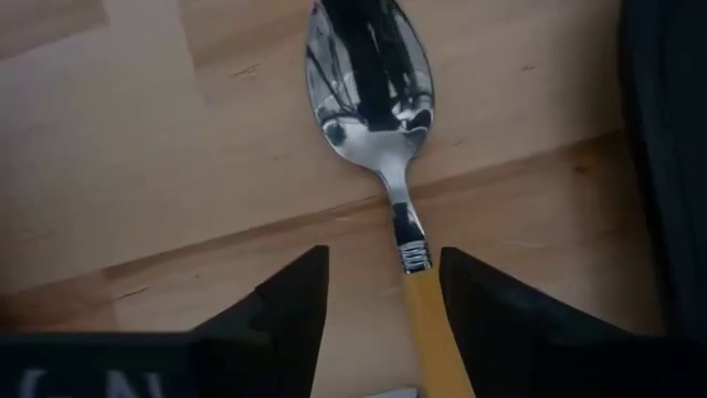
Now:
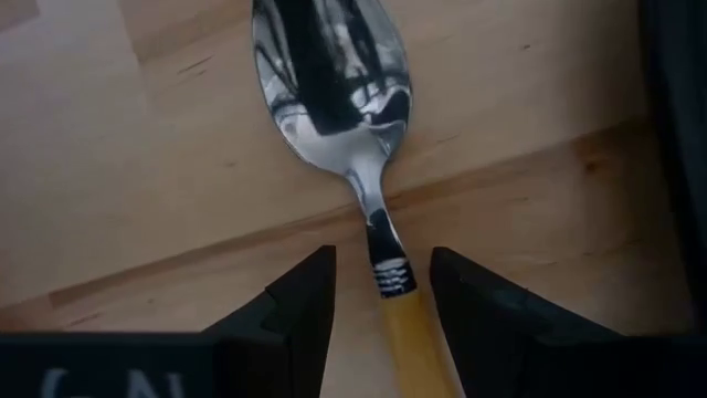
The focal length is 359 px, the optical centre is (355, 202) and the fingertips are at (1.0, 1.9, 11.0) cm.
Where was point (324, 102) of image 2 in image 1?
[363, 108]
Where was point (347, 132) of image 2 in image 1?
[379, 133]
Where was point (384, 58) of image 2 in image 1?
[419, 81]
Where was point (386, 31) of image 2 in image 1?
[421, 59]
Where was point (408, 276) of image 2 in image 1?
[426, 256]
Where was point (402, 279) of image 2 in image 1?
[422, 257]
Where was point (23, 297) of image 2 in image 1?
[77, 273]
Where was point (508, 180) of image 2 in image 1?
[511, 179]
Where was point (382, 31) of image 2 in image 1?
[418, 60]
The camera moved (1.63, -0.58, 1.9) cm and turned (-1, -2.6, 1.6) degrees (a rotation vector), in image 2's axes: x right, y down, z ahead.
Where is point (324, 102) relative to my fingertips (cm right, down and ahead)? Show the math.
In image 1: (363, 108)
Lens distortion: small
Corrected for the turn = (363, 108) rotated by (1, 2.6, -1.6) degrees = (377, 101)
Parallax in x = 377 − 324 = 53 px
Pixels from centre = 377 − 355 = 22 px
Depth = (focal length × move right − pixels from centre × move ahead) / parallax = (359 × 1.63 − 22 × 1.9) / 53 = (585.17 − 41.8) / 53 = 543.37 / 53 = 10.3 cm
Right of the camera = (x − centre x) × depth / focal length = (324 − 355) × 10.3 / 359 = -0.9 cm
Down from the camera = (y − centre y) × depth / focal length = (102 − 202) × 10.3 / 359 = -2.9 cm
From the fingertips = (right, down, depth) − fingertips = (-0.9, -2.9, 10.3) − (1.0, 1.9, 11.0) = (-1.9, -4.8, -0.7) cm
Would closing now pinch that exact spot? no
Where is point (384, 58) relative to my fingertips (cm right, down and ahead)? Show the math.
In image 1: (419, 81)
Lens distortion: small
Corrected for the turn = (419, 81) rotated by (1, 2.6, -1.6) degrees = (433, 71)
Parallax in x = 433 − 384 = 49 px
Pixels from centre = 433 − 355 = 78 px
Depth = (focal length × move right − pixels from centre × move ahead) / parallax = (359 × 1.63 − 78 × 1.9) / 49 = (585.17 − 148.2) / 49 = 436.97 / 49 = 8.9 cm
Right of the camera = (x − centre x) × depth / focal length = (384 − 355) × 8.9 / 359 = 0.7 cm
Down from the camera = (y − centre y) × depth / focal length = (58 − 202) × 8.9 / 359 = -3.6 cm
From the fingertips = (right, down, depth) − fingertips = (0.7, -3.6, 8.9) − (1.0, 1.9, 11.0) = (-0.3, -5.5, -2.1) cm
Would closing now pinch that exact spot? no
